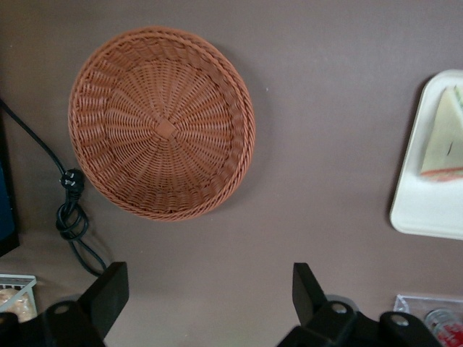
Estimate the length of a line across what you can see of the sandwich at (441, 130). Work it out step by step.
Physical size ≈ 13.6 cm
Endpoints: (441, 95), (441, 180)
Apparent size = 180 − 95 = 85 px
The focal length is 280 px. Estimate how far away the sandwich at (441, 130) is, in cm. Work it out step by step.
Depth = focal length × physical size ÷ apparent size = 280 × 13.6 ÷ 85 = 44.8 cm
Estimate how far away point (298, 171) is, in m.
0.48
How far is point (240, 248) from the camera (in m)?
0.53
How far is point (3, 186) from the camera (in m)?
0.50
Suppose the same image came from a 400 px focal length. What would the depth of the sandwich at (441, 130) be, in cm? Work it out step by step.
Depth = focal length × physical size ÷ apparent size = 400 × 13.6 ÷ 85 = 64.0 cm
